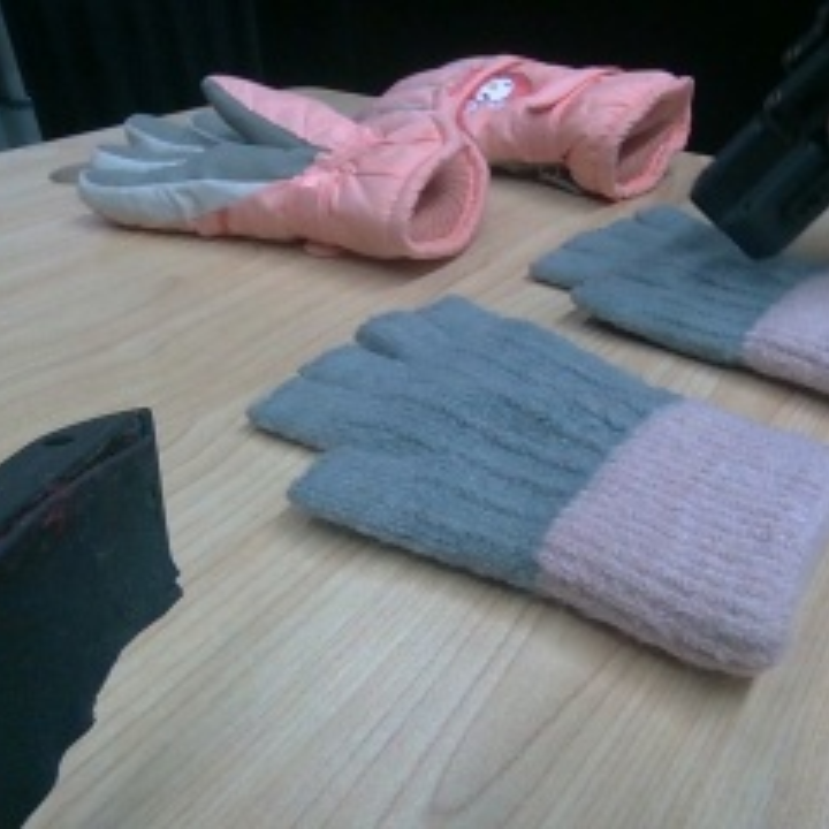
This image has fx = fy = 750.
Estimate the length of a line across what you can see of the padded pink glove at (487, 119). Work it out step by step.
Actual size: about 18.8 cm
Edges: (368, 108), (684, 139)
Apparent size = sqrt((684 - 368)^2 + (139 - 108)^2) = 318 px
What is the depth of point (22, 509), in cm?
6.7
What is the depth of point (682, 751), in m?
0.14
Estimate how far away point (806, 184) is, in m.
0.26
